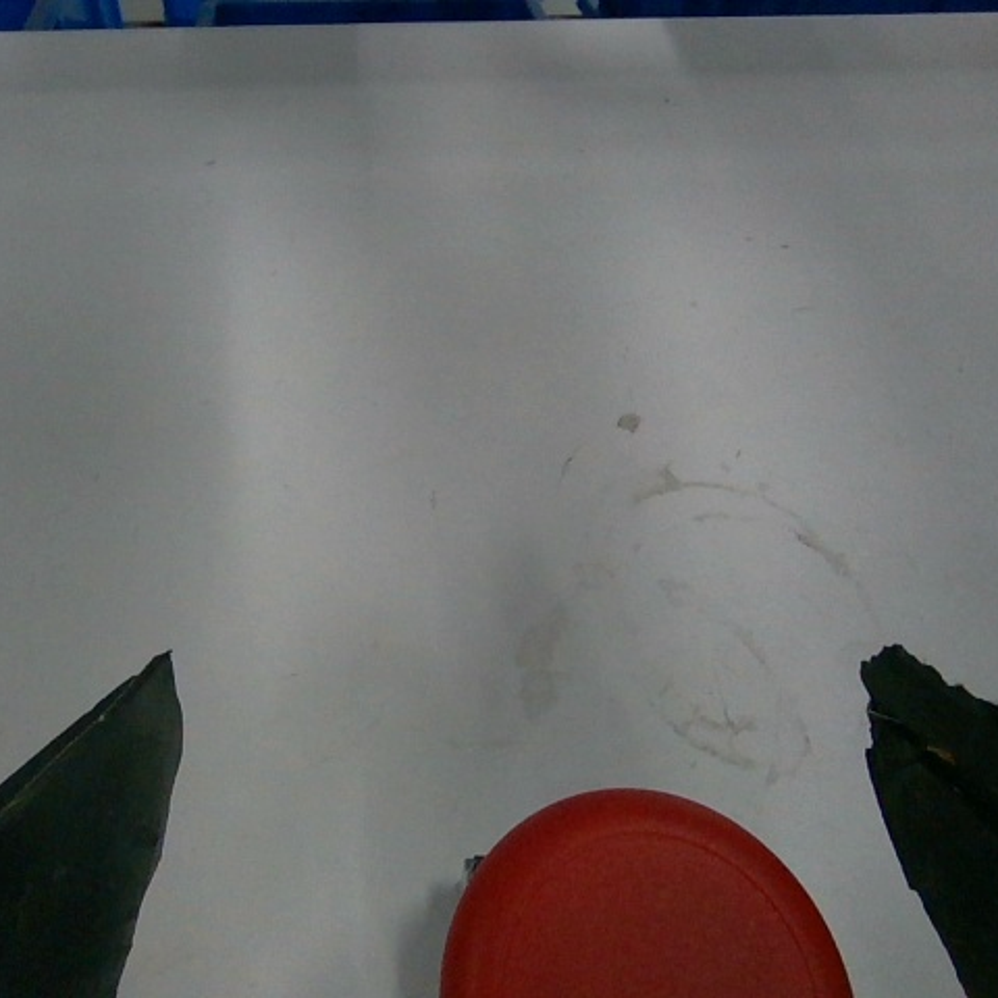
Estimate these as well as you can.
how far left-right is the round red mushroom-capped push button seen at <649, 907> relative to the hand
right by 1.1 cm

